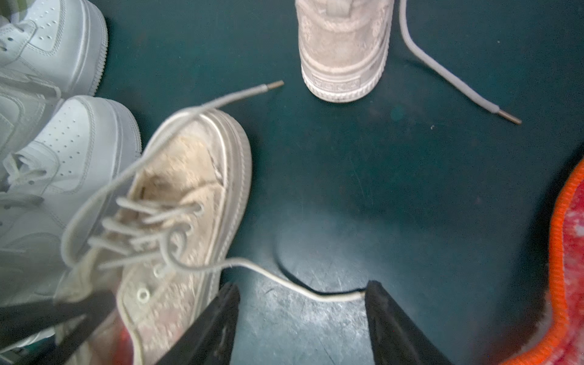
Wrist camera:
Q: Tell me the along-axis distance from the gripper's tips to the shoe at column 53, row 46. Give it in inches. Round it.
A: 9 inches
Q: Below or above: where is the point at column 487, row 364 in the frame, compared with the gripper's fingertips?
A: below
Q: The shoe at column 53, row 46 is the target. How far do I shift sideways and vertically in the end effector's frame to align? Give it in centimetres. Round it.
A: left by 29 centimetres and up by 11 centimetres
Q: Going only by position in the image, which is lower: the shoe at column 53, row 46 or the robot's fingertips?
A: the robot's fingertips
